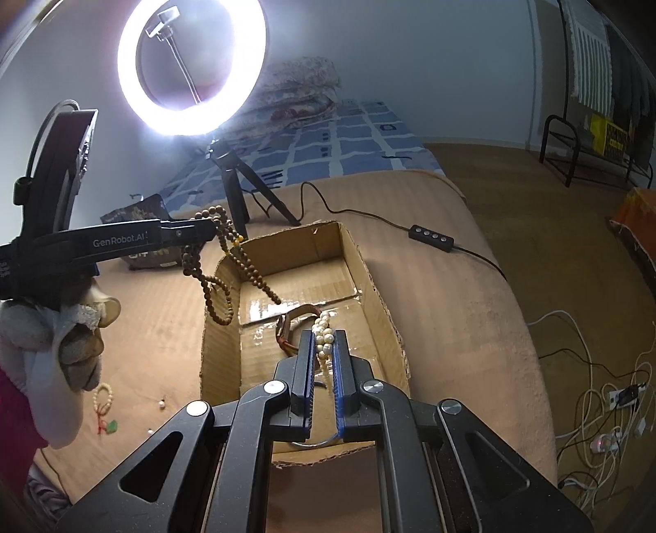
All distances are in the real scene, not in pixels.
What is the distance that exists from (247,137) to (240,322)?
97.1cm

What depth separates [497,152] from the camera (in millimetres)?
1230

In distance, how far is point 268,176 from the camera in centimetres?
63.7

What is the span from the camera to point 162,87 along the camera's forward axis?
0.749ft

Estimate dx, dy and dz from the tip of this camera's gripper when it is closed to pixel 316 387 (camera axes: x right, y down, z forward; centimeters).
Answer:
(-0.8, 7.5, 9.9)

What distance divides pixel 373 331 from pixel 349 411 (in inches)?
7.60

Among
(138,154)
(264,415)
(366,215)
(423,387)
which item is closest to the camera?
(264,415)

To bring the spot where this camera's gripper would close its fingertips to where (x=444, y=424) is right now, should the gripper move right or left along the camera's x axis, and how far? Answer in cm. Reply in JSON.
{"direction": "right", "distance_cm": 3.3}

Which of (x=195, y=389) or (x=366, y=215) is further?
(x=366, y=215)

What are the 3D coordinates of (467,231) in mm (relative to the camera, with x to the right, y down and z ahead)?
(228, -65, 351)

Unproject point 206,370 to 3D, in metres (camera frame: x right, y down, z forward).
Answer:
(-0.110, 0.092, 0.207)

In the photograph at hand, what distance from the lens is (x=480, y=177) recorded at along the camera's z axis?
1053mm

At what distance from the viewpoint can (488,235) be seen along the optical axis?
79.6 centimetres

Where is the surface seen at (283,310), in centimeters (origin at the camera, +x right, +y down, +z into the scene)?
(-4.9, 4.6, 30.4)

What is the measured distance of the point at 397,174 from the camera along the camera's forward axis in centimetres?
49.8

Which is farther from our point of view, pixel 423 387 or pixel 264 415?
pixel 423 387

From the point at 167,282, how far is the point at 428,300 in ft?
1.398

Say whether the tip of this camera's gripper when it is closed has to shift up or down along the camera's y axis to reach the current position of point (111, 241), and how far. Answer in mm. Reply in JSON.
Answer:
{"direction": "up", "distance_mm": 52}

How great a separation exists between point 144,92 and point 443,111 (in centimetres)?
159.2

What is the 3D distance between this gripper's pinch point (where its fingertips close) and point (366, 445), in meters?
0.085

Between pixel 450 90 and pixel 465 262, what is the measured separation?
1465 millimetres

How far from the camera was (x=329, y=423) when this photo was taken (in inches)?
7.99

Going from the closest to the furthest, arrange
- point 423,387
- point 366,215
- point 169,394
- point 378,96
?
point 423,387 < point 169,394 < point 366,215 < point 378,96

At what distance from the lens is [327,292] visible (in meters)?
0.310

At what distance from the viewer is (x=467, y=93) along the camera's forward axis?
1.077m

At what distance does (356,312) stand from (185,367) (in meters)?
0.230

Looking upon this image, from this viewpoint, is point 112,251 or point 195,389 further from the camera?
point 195,389
